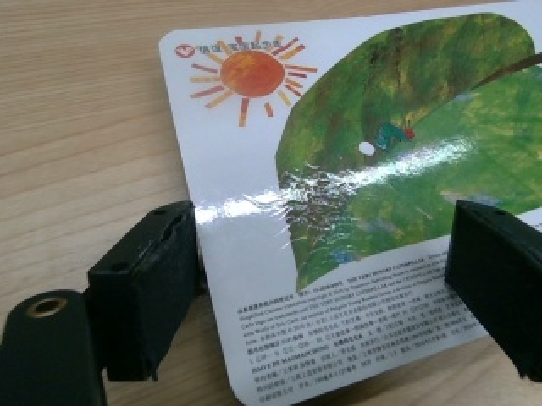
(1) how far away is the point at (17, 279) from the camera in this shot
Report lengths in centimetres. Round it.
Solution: Approx. 10 cm
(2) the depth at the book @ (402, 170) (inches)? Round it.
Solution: Approx. 4 in
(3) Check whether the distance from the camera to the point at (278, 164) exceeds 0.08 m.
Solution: Yes
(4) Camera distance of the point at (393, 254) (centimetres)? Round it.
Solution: Approx. 10 cm
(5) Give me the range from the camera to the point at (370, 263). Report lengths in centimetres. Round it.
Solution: Approx. 10 cm
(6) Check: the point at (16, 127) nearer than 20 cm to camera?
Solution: Yes
